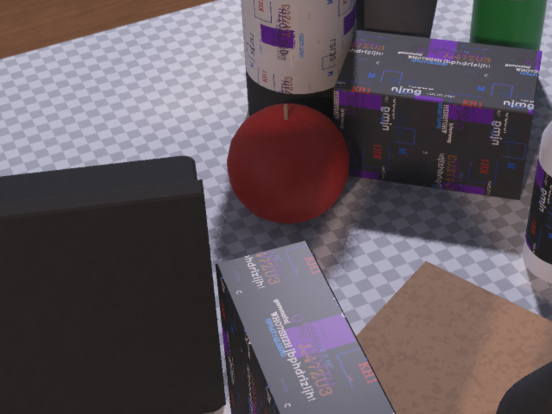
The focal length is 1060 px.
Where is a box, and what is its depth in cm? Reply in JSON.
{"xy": [437, 112], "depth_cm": 65.0}
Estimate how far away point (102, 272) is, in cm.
43.7
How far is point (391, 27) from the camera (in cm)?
72.6
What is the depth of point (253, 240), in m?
0.66
